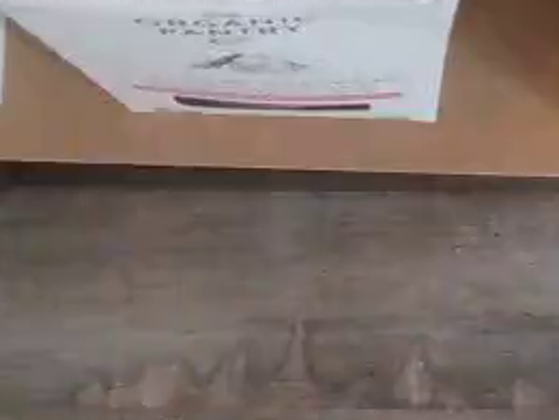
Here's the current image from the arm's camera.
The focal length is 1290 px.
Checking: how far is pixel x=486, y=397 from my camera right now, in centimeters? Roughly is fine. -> around 56cm
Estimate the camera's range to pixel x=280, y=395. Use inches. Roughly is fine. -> around 22in
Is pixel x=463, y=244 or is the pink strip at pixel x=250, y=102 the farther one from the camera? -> pixel x=463, y=244
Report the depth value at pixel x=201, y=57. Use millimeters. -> around 386mm
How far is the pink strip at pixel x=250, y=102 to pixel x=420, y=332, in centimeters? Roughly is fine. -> around 15cm
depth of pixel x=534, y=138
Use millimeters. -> around 498mm
